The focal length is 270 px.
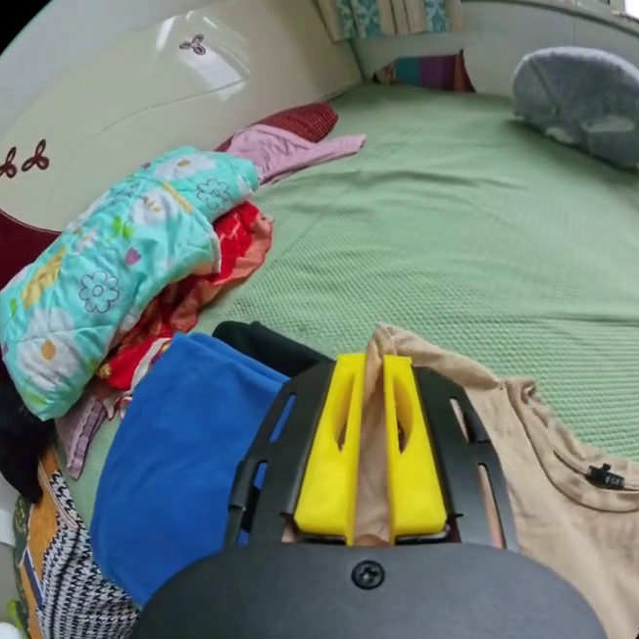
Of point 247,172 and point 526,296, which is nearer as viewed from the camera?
point 526,296

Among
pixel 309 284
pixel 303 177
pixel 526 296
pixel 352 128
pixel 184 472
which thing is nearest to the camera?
pixel 184 472

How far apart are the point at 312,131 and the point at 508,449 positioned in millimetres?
954

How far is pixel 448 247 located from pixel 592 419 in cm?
30.6

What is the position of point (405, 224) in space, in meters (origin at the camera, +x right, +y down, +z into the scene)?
(0.139, -0.165, 0.441)

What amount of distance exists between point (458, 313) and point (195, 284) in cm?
44.1

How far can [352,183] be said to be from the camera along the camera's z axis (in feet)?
1.899

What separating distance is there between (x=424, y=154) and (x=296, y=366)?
60.0 cm

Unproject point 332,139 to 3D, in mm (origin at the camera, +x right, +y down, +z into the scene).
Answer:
(15, -532, 731)

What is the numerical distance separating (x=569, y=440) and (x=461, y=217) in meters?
0.379

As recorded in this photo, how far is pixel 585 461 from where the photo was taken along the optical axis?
0.154 m

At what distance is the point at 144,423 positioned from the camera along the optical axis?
0.831 feet

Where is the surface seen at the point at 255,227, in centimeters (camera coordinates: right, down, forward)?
(-14.2, -19.8, 58.2)

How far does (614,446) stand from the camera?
0.148 metres

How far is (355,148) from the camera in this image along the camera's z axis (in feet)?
2.233

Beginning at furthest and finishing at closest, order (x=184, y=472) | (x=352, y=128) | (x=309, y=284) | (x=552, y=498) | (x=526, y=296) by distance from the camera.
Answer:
(x=352, y=128) → (x=309, y=284) → (x=526, y=296) → (x=184, y=472) → (x=552, y=498)

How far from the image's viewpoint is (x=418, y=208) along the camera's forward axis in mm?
456

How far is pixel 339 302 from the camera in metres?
0.395

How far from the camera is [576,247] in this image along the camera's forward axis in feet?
0.988

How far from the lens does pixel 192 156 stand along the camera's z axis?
552mm

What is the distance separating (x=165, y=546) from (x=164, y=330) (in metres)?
0.370
